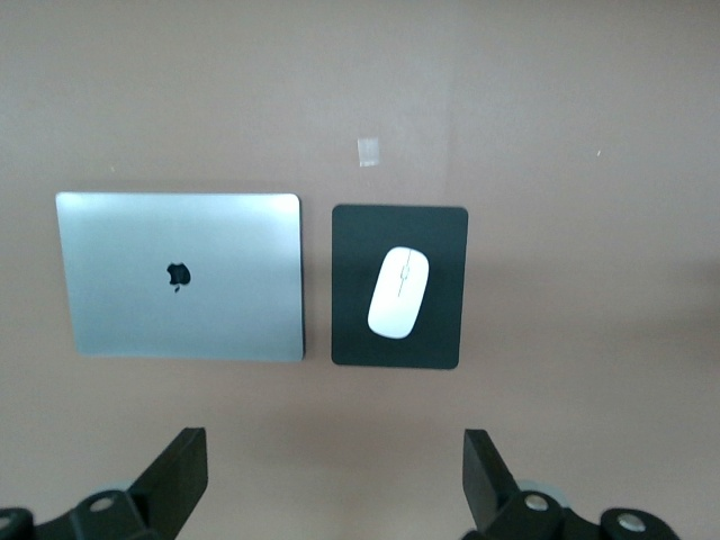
the mouse approach depth from the jaw tips: 14.4 in
the silver laptop offset above or below gripper aim (wrist camera): 1.1 in up
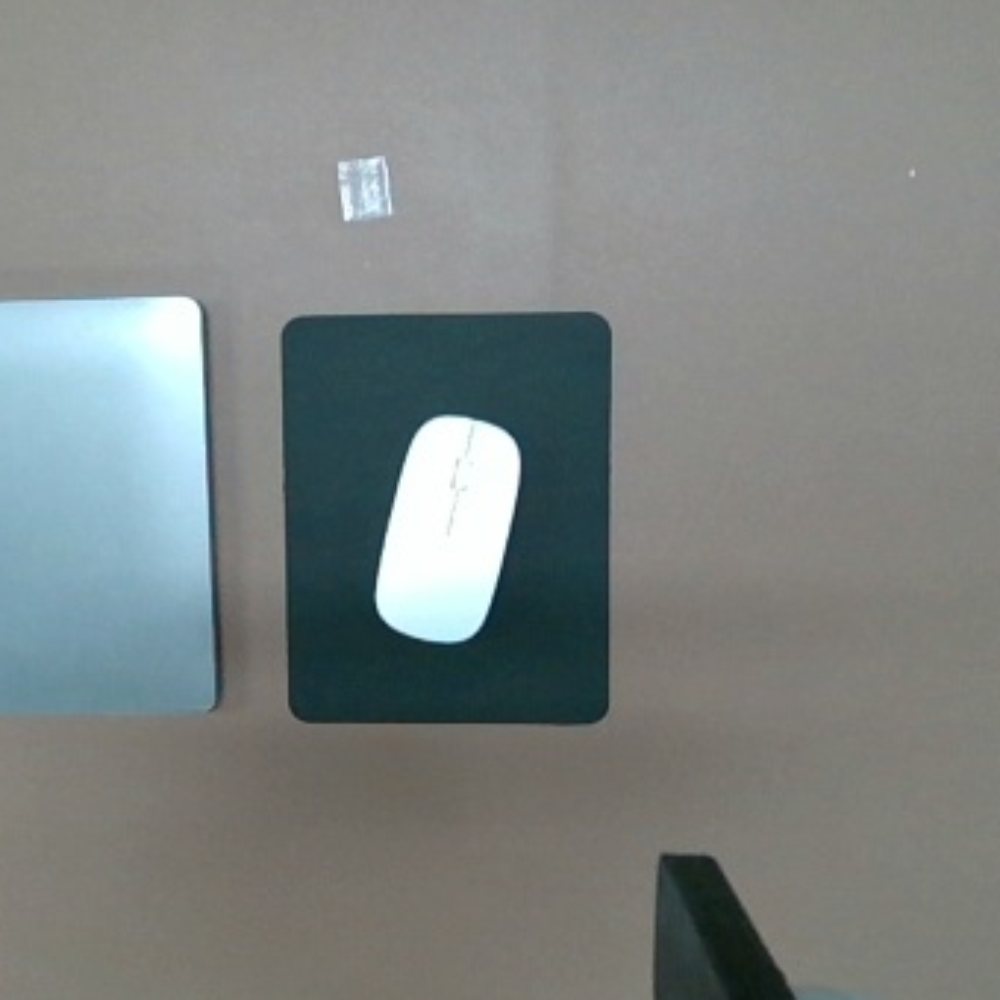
the mouse approach depth from the jaw tips: 15.5 in
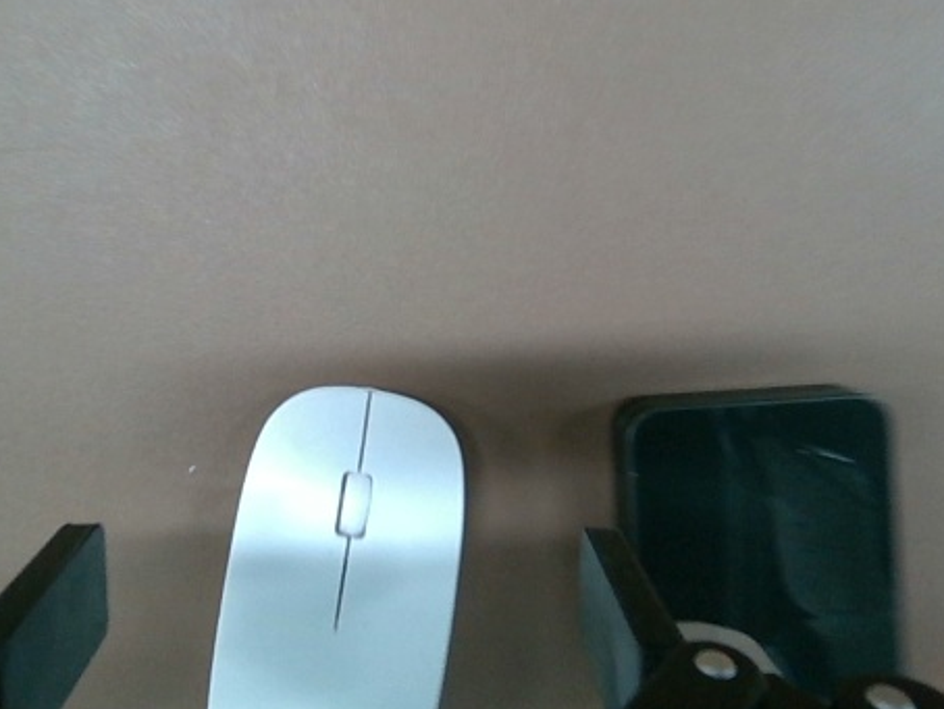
the mouse approach depth from the jaw tips: 1.2 in
